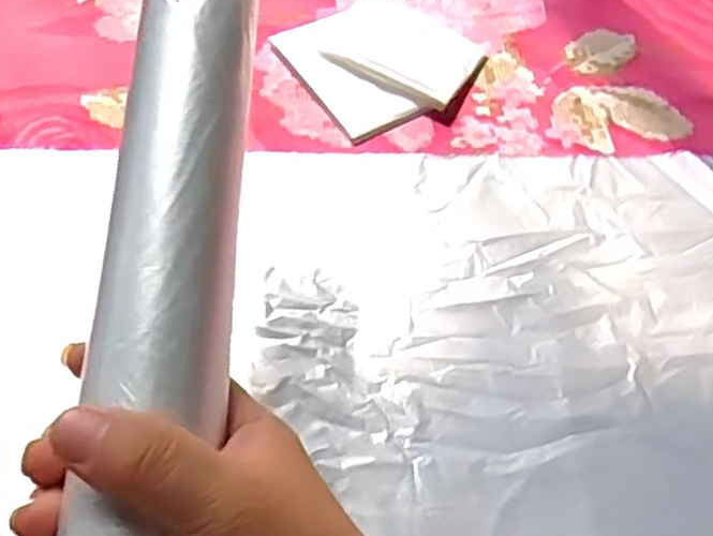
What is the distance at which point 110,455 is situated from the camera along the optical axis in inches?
7.51

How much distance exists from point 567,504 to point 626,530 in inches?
1.00

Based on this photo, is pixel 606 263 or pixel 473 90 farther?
pixel 473 90

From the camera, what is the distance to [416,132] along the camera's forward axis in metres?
0.437

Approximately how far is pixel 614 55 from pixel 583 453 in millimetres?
256

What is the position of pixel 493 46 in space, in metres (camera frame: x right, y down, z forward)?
(0.082, -0.133, 0.479)

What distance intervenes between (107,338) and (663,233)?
11.81 inches

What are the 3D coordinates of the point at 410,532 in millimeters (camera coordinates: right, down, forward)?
(21, 105, 320)

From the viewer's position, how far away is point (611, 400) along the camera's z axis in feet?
1.180

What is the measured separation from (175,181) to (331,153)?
192mm

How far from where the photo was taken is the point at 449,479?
1.098ft

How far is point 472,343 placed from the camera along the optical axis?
368 millimetres

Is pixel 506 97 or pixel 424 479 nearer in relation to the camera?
pixel 424 479

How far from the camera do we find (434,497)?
1.082 ft

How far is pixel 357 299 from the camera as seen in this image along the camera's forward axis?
0.373 m

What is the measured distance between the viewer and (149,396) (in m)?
0.212

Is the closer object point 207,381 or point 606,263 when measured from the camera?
point 207,381

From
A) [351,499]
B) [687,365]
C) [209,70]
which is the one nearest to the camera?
[209,70]

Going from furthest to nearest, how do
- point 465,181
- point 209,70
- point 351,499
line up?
1. point 465,181
2. point 351,499
3. point 209,70

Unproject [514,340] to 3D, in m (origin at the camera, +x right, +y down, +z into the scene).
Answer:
(0.073, 0.033, 0.371)

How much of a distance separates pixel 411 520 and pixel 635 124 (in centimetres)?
26.2

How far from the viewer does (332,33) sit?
0.467 m

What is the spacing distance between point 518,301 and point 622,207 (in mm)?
86
